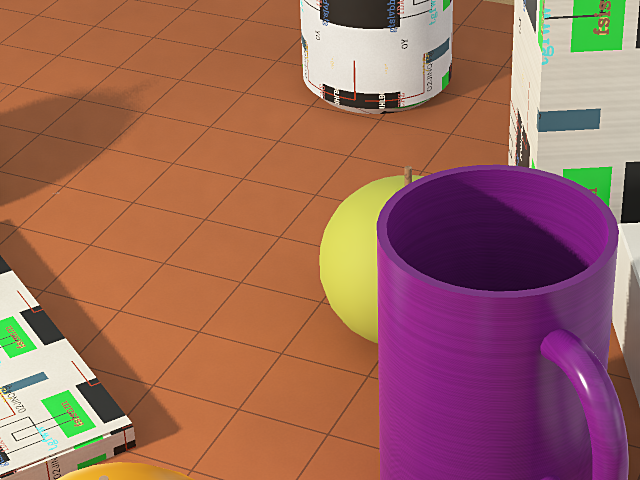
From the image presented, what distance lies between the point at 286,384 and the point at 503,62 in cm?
26.1

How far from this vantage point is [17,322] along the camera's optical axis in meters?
0.60

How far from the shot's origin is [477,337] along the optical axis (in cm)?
46.0

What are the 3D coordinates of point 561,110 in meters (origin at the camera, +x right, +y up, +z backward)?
(0.086, 0.046, -0.574)

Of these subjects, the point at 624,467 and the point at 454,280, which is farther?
the point at 454,280

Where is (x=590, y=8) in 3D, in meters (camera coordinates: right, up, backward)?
(0.092, 0.079, -0.553)

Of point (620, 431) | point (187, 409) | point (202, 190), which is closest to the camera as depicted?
point (620, 431)

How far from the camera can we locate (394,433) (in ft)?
1.65

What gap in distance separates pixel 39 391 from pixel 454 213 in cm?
16.1

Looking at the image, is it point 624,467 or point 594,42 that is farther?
point 594,42

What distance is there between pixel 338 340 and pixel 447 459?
0.389 ft

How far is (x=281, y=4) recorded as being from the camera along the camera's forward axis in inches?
33.01

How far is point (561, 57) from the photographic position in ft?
1.85

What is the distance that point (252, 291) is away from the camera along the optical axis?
2.057 feet

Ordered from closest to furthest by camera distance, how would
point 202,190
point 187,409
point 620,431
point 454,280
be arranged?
point 620,431 → point 454,280 → point 187,409 → point 202,190

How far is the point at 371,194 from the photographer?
574 millimetres

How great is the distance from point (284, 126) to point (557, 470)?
0.28 meters

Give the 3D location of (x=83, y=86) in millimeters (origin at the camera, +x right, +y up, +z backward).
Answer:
(-112, 73, -771)

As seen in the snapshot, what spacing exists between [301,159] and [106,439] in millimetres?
203

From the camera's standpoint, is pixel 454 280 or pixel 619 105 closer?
pixel 454 280

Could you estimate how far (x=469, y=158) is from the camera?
0.70 meters

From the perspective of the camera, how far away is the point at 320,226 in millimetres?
664

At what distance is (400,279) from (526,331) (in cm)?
3.9
